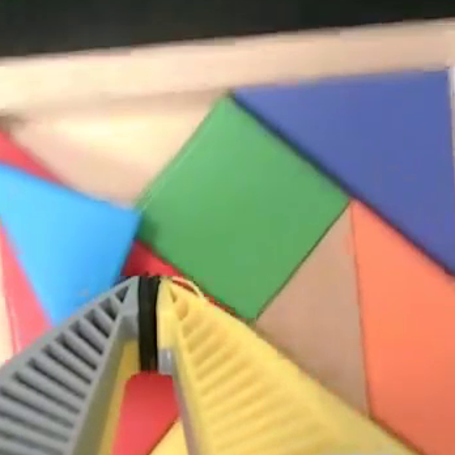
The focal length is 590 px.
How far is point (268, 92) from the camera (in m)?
0.130
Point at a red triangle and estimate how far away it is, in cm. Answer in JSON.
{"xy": [12, 279], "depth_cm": 12.5}
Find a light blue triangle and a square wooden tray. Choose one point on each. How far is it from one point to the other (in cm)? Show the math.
Light blue triangle: pixel (56, 226), depth ≈ 12.2 cm
Square wooden tray: pixel (169, 62), depth ≈ 12.8 cm
Gap in the image plane ≈ 4.2 cm
Depth gap = 12.8 − 12.2 = 0.6 cm
Straight-line distance = √(gap in the image plane² + depth gap²) = √(4.2² + 0.6²) = 4.2 cm
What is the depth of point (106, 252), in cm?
12.3
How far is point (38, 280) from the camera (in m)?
0.123
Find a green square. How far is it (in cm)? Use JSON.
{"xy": [239, 207], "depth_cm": 13.2}
